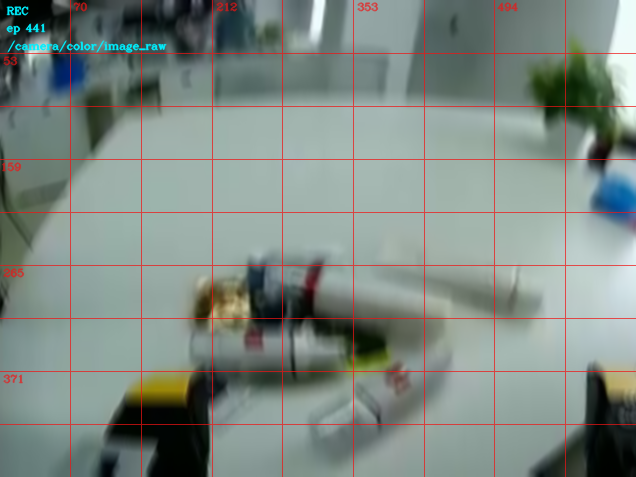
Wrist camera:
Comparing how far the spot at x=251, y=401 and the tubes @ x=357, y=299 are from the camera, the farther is the tubes @ x=357, y=299.
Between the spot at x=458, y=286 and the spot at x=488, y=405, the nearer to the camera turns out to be the spot at x=488, y=405.
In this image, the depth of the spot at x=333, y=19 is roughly 241.1 cm.
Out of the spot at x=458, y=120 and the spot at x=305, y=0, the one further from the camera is the spot at x=305, y=0.
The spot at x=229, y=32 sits 329.5 cm from the camera.
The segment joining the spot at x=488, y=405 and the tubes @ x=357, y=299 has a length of 14.2 cm.
